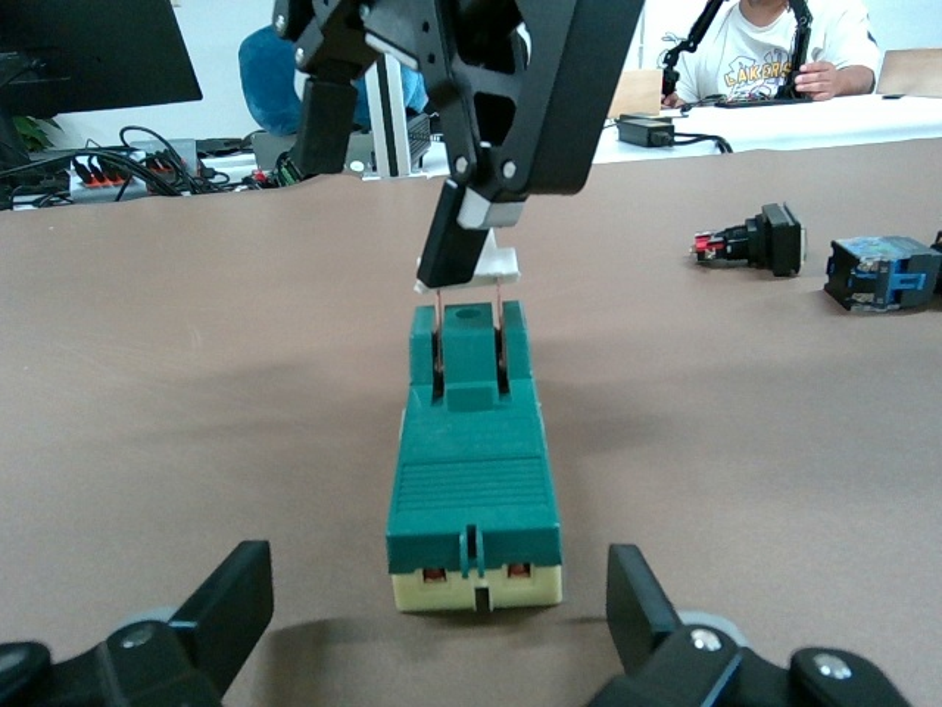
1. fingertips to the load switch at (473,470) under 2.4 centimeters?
No.
